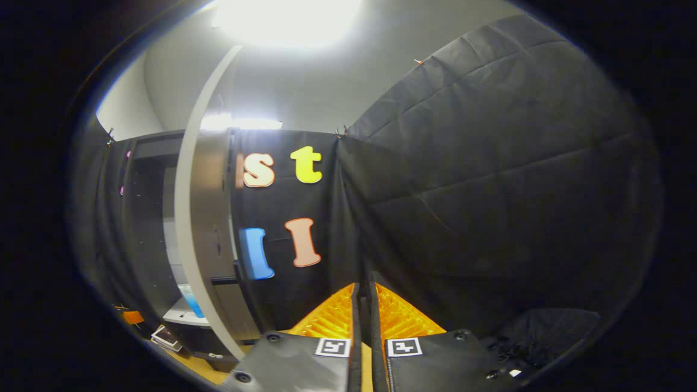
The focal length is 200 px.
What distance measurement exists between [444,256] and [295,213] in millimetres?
783

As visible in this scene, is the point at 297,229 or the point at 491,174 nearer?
the point at 491,174

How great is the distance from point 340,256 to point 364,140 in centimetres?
74.0

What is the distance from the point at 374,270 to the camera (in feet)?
3.24

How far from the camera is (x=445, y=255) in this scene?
1.862ft

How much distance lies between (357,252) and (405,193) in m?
0.52

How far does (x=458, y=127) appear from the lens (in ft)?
1.65

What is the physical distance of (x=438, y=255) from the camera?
596 millimetres

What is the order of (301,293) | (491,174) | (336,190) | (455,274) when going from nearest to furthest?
(491,174)
(455,274)
(301,293)
(336,190)

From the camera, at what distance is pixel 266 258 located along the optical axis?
2.806 feet

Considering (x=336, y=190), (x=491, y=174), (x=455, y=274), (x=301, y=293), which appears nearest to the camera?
(x=491, y=174)

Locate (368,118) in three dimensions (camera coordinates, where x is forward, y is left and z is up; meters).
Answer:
(0.953, -0.101, 0.471)

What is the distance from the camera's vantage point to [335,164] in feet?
4.09

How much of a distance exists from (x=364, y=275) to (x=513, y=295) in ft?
2.65

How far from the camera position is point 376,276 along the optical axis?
3.187ft

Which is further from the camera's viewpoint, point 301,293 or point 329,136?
point 329,136

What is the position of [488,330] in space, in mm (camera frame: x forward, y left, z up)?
(361, -460, -512)

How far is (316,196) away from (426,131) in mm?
738

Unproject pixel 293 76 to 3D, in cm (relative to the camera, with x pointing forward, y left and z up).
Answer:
(167.6, 62.9, 147.5)

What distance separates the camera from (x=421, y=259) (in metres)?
0.67

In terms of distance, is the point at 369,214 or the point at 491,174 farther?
the point at 369,214

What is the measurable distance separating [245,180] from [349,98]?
1.55m

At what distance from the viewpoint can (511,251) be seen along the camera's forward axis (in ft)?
1.18
